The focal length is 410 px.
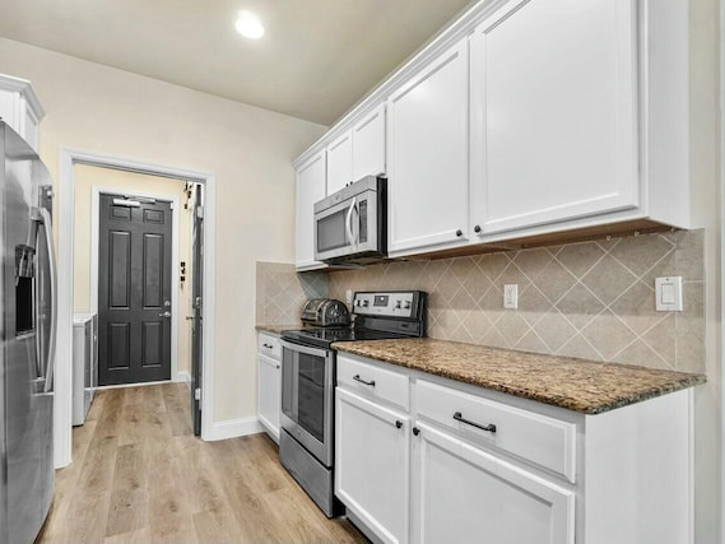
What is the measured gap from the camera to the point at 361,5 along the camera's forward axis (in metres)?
2.13

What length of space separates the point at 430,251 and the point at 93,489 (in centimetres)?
228

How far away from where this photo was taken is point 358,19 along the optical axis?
225 cm

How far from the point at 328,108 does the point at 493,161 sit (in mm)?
2184

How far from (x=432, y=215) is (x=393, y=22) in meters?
1.19

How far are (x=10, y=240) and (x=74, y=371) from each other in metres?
2.17

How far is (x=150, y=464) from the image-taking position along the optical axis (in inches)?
105

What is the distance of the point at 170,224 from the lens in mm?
5070

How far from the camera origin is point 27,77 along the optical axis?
8.48 feet

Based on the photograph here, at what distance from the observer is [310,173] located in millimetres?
3198

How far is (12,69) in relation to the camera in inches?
100

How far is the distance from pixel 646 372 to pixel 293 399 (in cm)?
181

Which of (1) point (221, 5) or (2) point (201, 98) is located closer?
(1) point (221, 5)

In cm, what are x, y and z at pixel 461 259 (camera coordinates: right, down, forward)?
(52, -7, 214)

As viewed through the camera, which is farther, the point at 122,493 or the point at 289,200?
the point at 289,200

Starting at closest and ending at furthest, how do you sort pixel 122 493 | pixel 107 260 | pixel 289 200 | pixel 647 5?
pixel 647 5
pixel 122 493
pixel 289 200
pixel 107 260

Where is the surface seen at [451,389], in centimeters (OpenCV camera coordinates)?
(29, 38, 132)

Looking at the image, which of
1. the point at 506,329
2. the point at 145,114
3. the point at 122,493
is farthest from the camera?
the point at 145,114

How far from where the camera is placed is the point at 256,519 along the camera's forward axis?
79.8 inches

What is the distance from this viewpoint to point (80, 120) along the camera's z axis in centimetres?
273

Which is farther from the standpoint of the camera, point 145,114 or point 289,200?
point 289,200

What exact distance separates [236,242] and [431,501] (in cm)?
244

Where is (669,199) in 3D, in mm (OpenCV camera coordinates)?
(913, -216, 1195)
